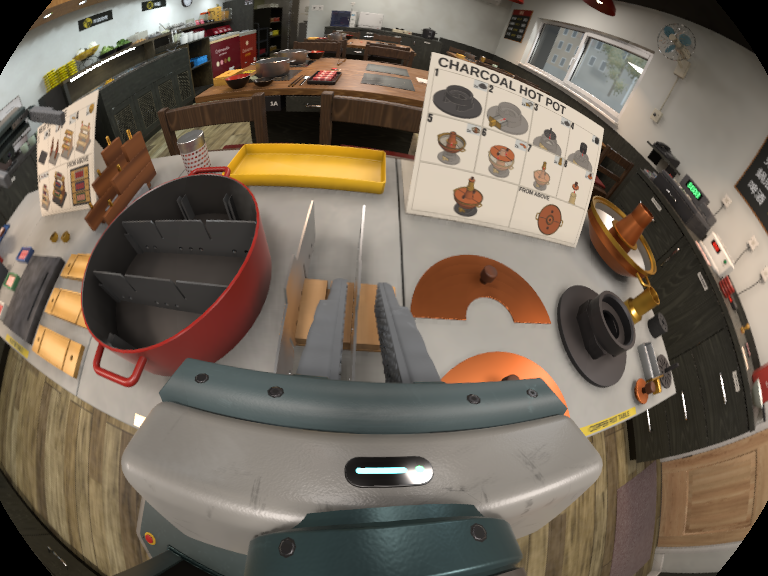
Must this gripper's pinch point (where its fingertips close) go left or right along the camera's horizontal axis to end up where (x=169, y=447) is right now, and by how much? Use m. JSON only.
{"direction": "left", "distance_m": 0.030}

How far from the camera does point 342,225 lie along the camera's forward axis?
1.370 ft

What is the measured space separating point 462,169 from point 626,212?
1661 mm

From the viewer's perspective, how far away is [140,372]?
0.575ft

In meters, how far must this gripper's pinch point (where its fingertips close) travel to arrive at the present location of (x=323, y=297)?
0.118

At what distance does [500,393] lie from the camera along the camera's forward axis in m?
0.077

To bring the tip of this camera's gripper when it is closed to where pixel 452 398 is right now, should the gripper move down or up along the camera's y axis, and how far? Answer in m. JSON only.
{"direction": "down", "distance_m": 0.028}

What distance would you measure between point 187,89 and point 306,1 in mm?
6712

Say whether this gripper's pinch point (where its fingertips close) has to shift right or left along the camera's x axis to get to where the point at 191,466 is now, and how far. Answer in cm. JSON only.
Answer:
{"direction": "left", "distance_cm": 2.2}

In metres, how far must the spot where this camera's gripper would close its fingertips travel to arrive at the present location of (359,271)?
0.050

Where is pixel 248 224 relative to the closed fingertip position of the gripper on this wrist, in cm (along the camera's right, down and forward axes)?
(-15.1, -8.5, 8.7)

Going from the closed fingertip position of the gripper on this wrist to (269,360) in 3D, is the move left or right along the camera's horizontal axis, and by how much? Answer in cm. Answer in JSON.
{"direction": "left", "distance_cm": 11.8}

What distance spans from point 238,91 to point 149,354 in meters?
1.159

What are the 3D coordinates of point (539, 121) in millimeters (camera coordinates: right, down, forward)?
(297, -318, 374)

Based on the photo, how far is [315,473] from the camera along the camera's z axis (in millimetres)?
44

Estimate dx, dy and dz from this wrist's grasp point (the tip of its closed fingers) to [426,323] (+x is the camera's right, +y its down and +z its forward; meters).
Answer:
(0.075, 0.042, 0.141)

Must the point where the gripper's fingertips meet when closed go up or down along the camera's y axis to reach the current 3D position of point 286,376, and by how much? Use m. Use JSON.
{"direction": "down", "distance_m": 0.021}

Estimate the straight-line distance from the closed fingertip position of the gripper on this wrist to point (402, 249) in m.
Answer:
0.220

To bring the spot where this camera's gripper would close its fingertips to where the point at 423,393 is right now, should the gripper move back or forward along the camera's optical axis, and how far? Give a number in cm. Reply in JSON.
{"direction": "back", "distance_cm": 13.3}

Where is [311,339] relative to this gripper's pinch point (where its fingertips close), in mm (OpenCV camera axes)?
(-14, 18, -94)
